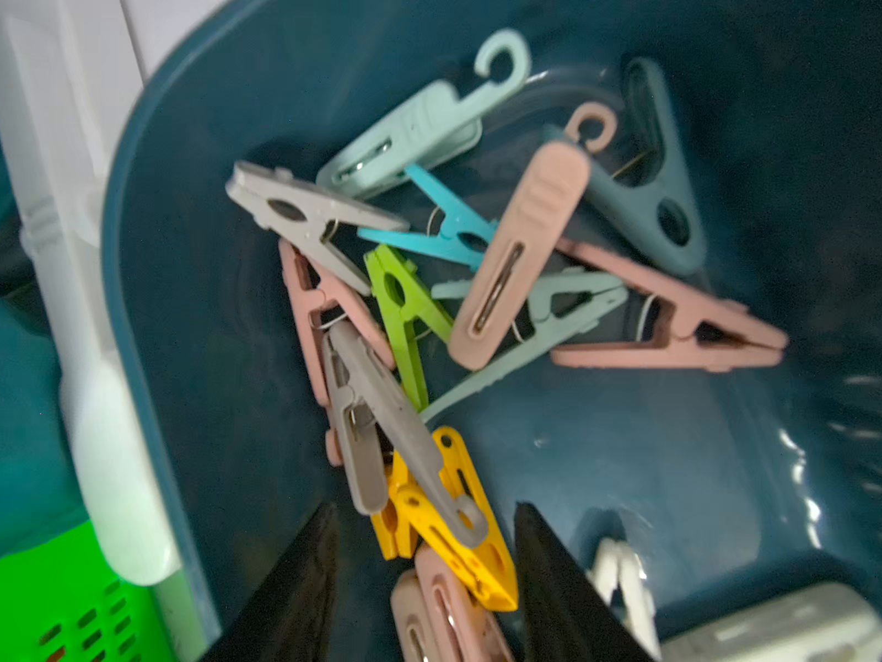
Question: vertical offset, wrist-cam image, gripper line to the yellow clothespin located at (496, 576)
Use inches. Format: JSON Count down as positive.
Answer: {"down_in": 1.1}

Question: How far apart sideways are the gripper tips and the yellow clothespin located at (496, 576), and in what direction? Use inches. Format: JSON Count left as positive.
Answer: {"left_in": -0.8}

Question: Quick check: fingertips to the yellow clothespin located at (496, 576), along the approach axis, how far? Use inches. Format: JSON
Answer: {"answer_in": 0.2}

